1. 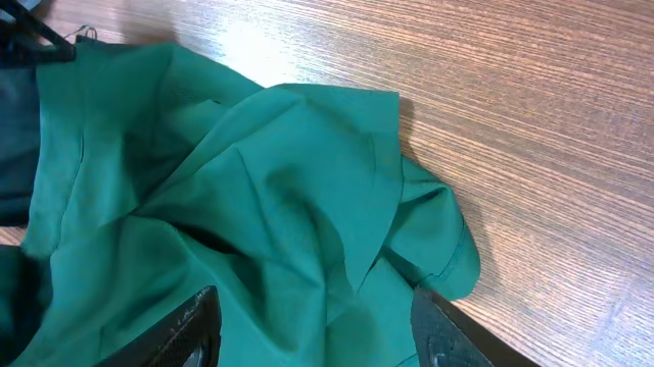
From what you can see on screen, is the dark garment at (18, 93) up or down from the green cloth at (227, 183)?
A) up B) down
A
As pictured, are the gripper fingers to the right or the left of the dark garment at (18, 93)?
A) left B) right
B
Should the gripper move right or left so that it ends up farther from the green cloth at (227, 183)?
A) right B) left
A
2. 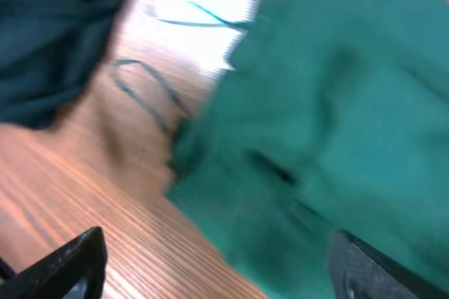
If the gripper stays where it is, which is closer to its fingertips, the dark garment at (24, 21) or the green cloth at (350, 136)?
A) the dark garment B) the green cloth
B
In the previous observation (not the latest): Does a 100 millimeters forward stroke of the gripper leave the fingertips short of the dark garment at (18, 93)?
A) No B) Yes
B
